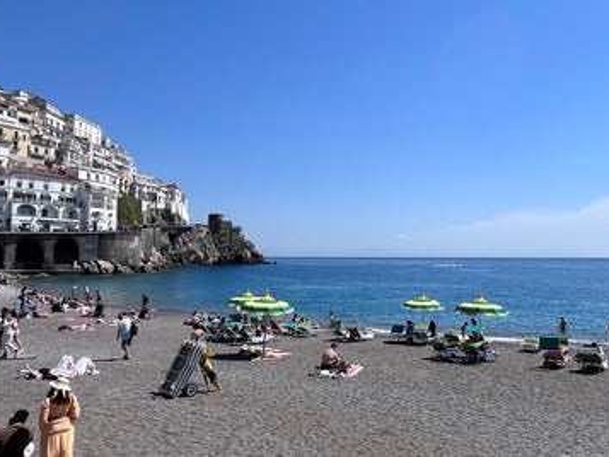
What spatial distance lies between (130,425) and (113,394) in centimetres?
302

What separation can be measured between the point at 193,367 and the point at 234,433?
3429 mm

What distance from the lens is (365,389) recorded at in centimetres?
1613

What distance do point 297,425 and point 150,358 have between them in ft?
32.0

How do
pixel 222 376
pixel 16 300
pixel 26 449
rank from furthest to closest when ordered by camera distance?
pixel 16 300 → pixel 222 376 → pixel 26 449

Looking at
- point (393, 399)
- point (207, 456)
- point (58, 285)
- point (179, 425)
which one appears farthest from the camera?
point (58, 285)

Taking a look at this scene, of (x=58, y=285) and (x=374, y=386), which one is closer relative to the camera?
(x=374, y=386)

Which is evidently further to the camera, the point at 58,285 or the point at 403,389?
the point at 58,285

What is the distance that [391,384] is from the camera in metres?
16.9

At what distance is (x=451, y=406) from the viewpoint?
14.0 meters

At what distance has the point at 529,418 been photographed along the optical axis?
1287 cm

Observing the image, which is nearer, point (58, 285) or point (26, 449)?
point (26, 449)

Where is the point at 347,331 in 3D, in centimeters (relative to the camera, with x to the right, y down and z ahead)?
(199, 467, 2843)

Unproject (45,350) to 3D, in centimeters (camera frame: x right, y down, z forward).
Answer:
(-842, 402, 2191)

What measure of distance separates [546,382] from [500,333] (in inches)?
709

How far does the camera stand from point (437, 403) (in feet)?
47.2

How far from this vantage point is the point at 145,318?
37263mm

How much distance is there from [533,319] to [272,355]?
2934 centimetres

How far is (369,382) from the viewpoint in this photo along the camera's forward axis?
676 inches

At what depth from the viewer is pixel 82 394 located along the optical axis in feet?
48.1

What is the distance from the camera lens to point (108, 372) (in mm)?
17832

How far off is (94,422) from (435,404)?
7.16m

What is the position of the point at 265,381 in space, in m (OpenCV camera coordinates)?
(-1.00, 4.10, 17.15)
